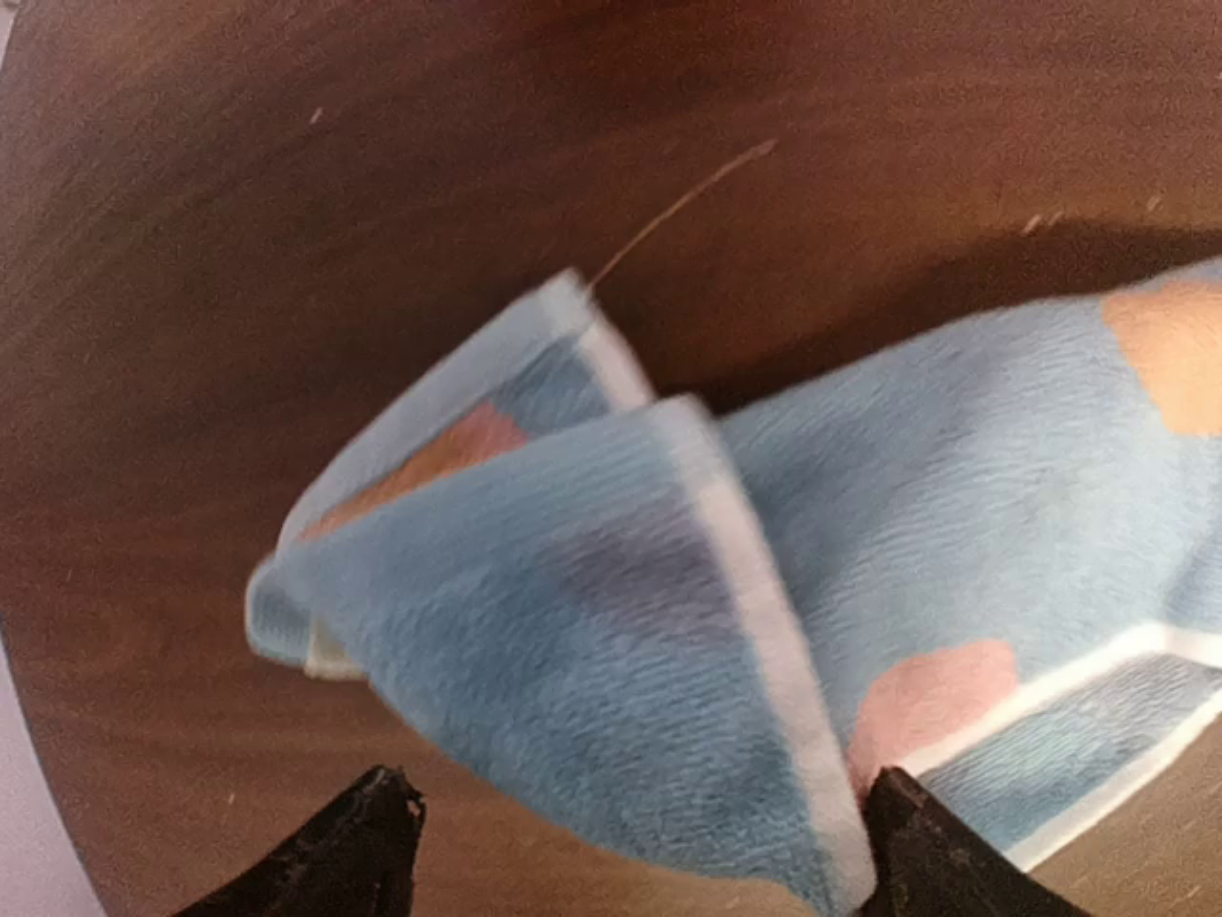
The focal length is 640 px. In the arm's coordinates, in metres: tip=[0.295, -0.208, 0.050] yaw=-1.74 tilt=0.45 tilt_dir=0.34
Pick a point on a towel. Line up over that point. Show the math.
Towel: at (676, 621)
Where the gripper would land: (634, 810)
Gap right in the picture ≈ 0.006 m
Gap up in the picture ≈ 0.032 m
Picture right, in the arm's axes = (cos(yaw), sin(yaw)) = (cos(-1.74), sin(-1.74)) = (-0.168, -0.986)
Picture up, in the arm's axes = (-sin(yaw), cos(yaw)) = (0.986, -0.168)
Move = gap right · picture right + gap up · picture up = 0.006 · (-0.168, -0.986) + 0.032 · (0.986, -0.168) = (0.031, -0.011) m
Goal = tip + move = (0.295, -0.208) + (0.031, -0.011) = (0.326, -0.219) m
Distance to move = √(0.031² + (-0.011)²) = 0.033 m
Lined up to begin with (within 0.02 m)? 0.033 ≥ 0.02, so no
